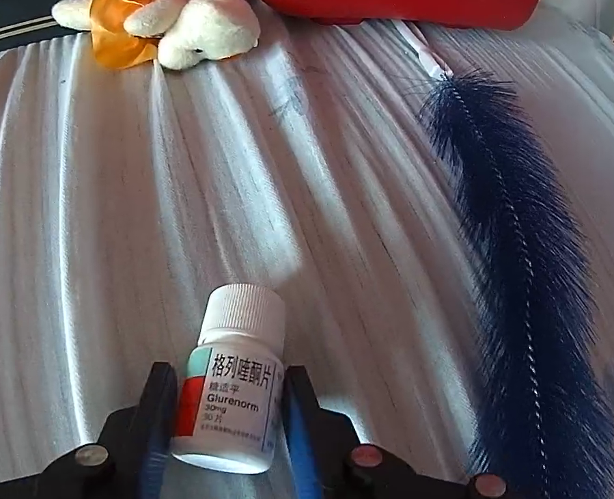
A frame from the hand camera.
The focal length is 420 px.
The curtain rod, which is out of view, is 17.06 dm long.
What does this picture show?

A gripper's black fingers are on either side of a small white pill bottle on a pale, wrinkled cloth, with a dark blue bristly brush and a plush toy nearby.

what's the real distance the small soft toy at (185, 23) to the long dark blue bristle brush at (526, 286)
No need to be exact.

Roughly 8 inches

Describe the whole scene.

A pale, creased cloth covers the surface, and a small white medicine bottle stands near the bottom between two dark gripper fingers. A long dark blue brush runs down the right side. At the top edge are part of a light-coloured plush toy with orange fabric and part of a bright red object.

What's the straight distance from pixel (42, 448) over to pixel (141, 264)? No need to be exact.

Roughly 3 inches

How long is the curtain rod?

17.06 dm

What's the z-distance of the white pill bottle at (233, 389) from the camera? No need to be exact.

Roughly 4 inches

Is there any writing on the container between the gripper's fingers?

Yes, its label has printed writing on it.

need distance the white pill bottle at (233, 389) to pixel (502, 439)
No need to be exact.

Roughly 4 inches

